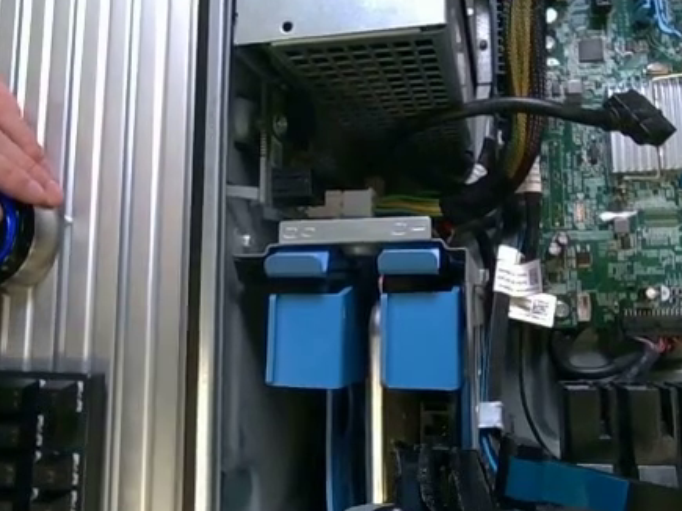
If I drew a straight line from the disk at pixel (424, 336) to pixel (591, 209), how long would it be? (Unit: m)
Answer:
0.162
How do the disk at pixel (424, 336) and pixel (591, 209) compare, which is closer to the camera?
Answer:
disk at pixel (424, 336)
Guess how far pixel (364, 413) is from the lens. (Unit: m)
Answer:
0.192
